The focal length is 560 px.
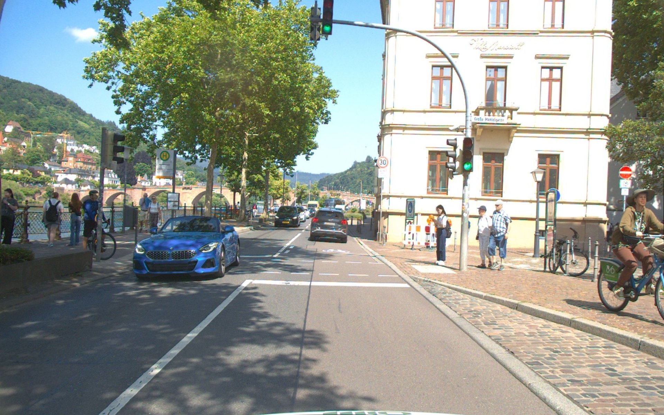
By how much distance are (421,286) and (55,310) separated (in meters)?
6.53

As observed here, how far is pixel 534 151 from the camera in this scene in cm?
2727

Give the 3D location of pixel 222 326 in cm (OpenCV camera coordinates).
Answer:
(-145, 149, 708)

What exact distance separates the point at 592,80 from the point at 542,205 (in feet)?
20.8

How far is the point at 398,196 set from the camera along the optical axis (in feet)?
93.1

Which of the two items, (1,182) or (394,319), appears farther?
(1,182)

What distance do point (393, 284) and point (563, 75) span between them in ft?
66.9

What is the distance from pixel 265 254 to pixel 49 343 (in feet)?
39.3

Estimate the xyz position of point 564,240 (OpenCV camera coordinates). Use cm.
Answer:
(617, 94, 1515)

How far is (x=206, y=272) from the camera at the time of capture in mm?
11806

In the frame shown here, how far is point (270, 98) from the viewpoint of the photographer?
31.1 meters

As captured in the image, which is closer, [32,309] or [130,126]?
[32,309]

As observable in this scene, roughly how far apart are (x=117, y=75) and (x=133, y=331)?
2863 centimetres

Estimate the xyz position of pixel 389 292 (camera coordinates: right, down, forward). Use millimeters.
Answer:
(974, 1575, 10515)

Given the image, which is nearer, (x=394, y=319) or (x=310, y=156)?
(x=394, y=319)

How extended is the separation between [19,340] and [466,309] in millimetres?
6013

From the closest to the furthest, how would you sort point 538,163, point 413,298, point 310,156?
point 413,298 < point 538,163 < point 310,156

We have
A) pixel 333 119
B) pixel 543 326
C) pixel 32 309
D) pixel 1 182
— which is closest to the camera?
pixel 543 326

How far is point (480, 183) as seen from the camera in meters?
28.0

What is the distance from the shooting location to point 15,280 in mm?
9563

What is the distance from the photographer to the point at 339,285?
1130 centimetres

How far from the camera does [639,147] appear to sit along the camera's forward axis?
12.4 meters

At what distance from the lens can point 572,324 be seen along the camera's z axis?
289 inches
